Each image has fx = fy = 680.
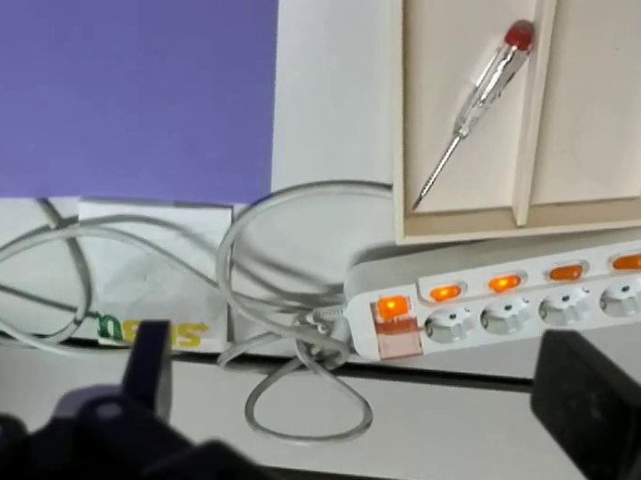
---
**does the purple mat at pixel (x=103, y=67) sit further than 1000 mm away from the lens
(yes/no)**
No.

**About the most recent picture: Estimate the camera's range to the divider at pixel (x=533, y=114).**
460 mm.

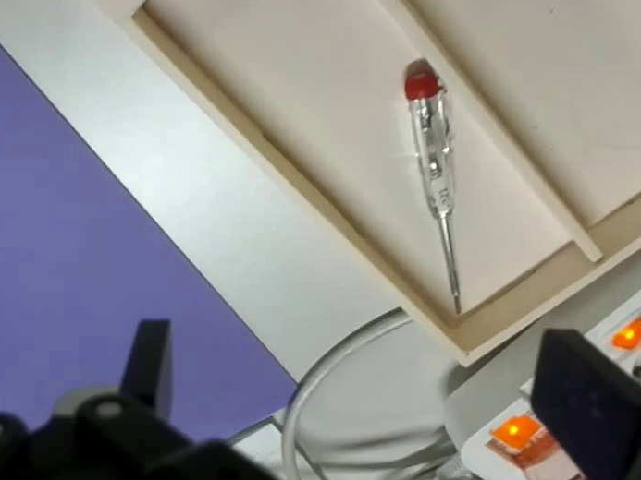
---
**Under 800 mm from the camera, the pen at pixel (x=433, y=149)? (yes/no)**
Yes.

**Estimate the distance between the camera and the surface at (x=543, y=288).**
376 mm.

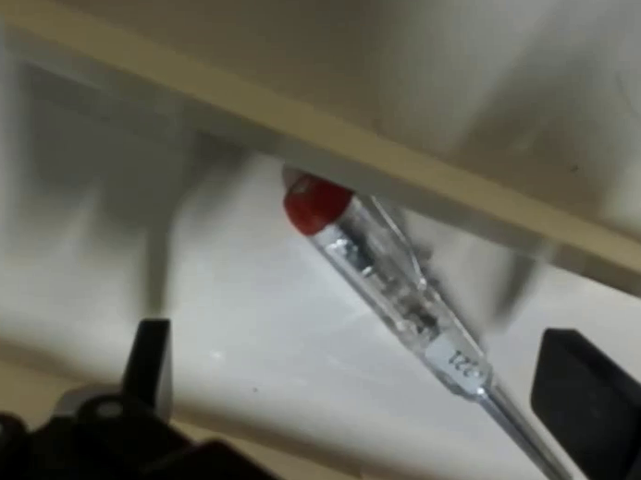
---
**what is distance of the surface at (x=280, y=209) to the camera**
165 mm.

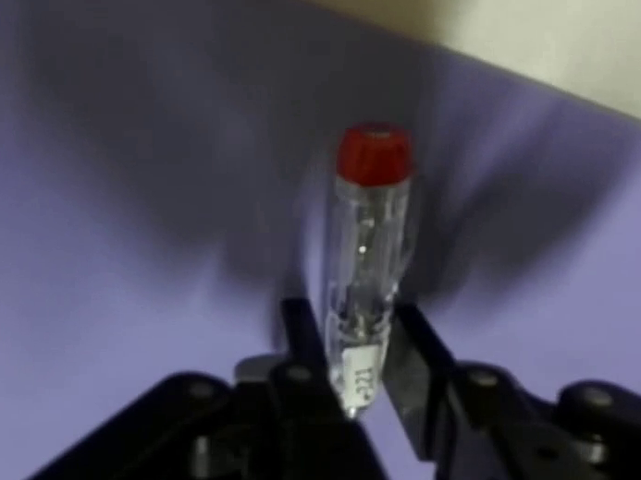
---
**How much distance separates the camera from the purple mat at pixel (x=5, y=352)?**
175 mm.

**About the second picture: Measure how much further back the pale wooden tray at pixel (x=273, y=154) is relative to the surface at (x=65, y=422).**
217 mm.

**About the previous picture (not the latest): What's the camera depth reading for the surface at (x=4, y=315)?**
161 mm.

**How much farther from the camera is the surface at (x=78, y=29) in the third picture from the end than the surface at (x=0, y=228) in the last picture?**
148 mm.

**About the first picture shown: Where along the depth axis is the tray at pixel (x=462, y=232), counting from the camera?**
507 mm.

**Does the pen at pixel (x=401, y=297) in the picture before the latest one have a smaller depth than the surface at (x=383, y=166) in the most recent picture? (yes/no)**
No.

